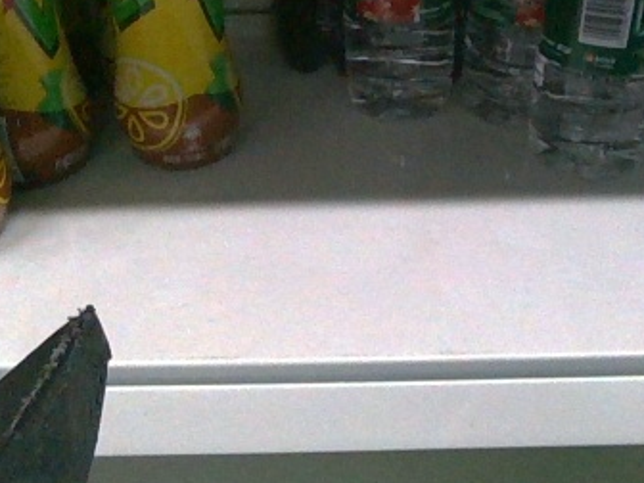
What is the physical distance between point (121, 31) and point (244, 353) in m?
0.172

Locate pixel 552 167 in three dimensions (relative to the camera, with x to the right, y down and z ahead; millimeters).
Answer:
(123, -39, 406)

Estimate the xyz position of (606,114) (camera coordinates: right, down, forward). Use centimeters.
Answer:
(14.1, -6.3, 37.3)

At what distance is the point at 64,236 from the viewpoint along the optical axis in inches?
14.36

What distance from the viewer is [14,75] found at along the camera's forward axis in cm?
36.0

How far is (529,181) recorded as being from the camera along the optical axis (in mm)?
399

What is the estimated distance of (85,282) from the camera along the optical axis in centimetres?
33.7

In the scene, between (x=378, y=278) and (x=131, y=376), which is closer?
(x=131, y=376)

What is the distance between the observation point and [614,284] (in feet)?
1.080

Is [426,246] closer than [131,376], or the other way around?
[131,376]

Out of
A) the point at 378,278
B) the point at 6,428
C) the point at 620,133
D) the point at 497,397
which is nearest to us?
the point at 6,428

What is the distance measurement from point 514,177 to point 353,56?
12.1 centimetres

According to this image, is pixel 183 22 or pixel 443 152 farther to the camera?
pixel 443 152

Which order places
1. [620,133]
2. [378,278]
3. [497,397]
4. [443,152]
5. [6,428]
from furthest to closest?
[443,152] → [620,133] → [378,278] → [497,397] → [6,428]

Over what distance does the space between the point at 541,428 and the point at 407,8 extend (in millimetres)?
233

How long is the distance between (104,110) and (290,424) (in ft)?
0.775

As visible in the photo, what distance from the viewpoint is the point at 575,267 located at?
34.0 centimetres

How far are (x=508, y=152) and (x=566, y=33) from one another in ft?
0.271

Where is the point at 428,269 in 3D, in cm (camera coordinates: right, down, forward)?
(4.7, 1.2, 34.1)

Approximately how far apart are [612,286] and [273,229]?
15.4 cm

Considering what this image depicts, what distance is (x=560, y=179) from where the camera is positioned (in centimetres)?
40.0

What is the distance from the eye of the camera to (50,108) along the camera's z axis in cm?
37.8

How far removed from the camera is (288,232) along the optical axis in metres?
0.365
